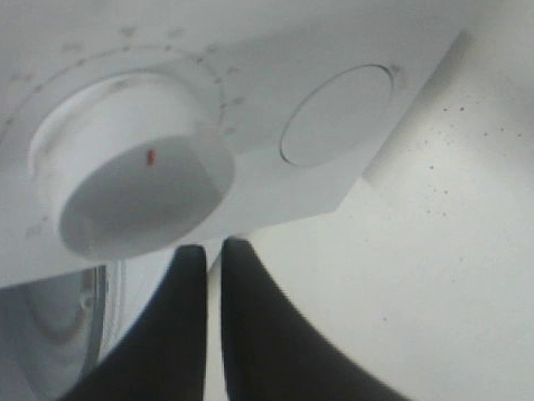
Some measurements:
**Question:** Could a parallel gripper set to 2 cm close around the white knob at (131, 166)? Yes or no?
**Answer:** no

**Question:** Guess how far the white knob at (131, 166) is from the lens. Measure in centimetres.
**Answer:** 9.5 cm

